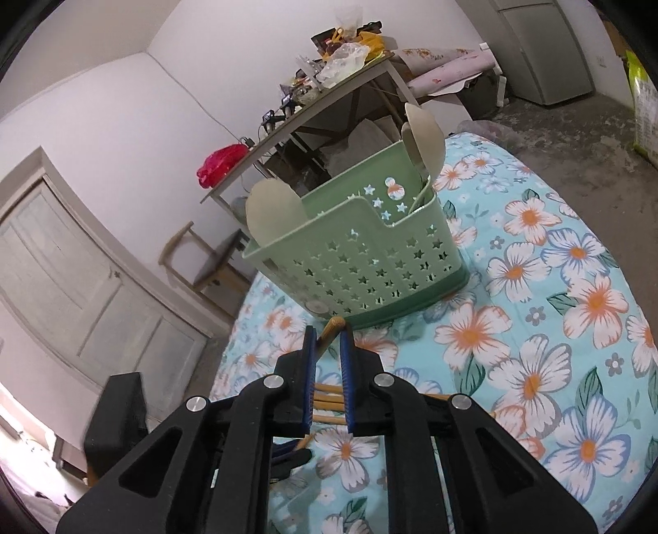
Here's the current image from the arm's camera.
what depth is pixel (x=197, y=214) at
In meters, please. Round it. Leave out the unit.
1.7
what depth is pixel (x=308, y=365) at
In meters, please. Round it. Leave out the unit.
0.1
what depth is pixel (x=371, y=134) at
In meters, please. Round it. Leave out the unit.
1.3
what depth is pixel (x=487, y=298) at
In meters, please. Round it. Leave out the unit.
0.2
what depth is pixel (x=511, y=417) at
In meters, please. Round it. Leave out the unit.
0.1
